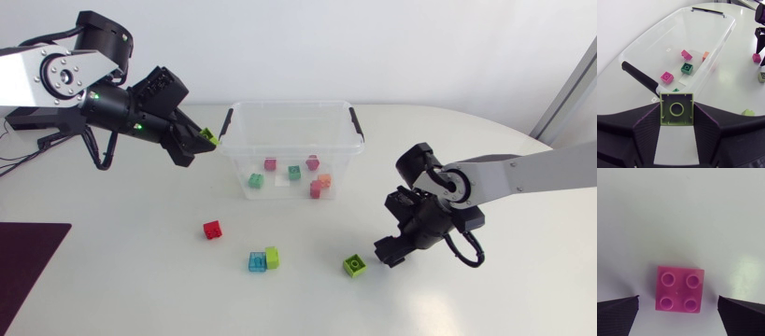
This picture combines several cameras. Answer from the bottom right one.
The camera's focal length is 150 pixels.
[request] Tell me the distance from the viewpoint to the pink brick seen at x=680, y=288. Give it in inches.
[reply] I'd estimate 3.8 inches.
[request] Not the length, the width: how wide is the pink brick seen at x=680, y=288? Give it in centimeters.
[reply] 3.1 centimeters wide.
